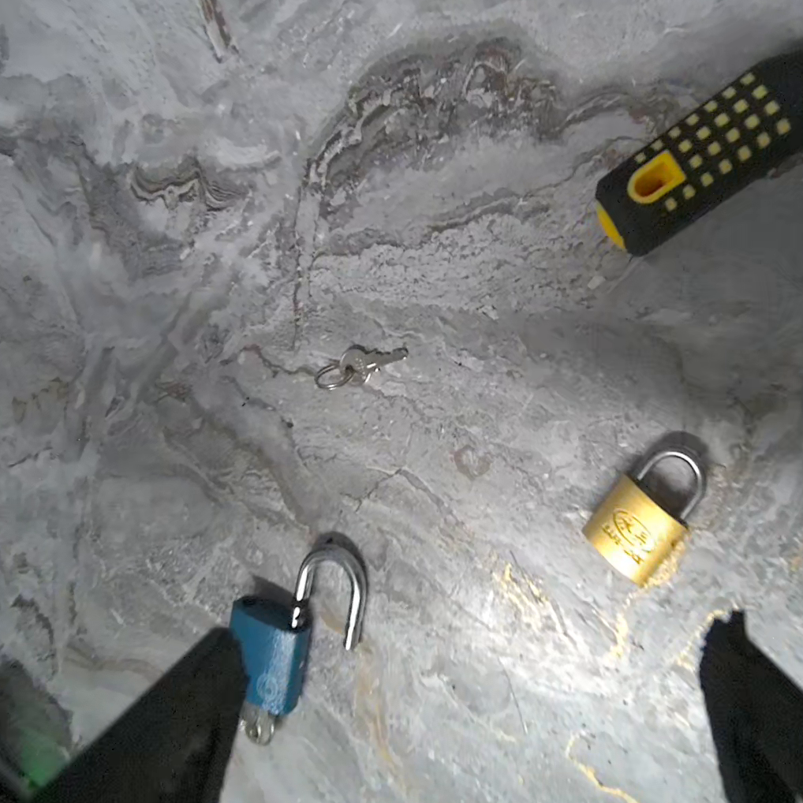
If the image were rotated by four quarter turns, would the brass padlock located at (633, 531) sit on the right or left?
right
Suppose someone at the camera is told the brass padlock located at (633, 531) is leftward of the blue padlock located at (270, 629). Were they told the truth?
no
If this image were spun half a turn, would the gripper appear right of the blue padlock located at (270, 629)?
no
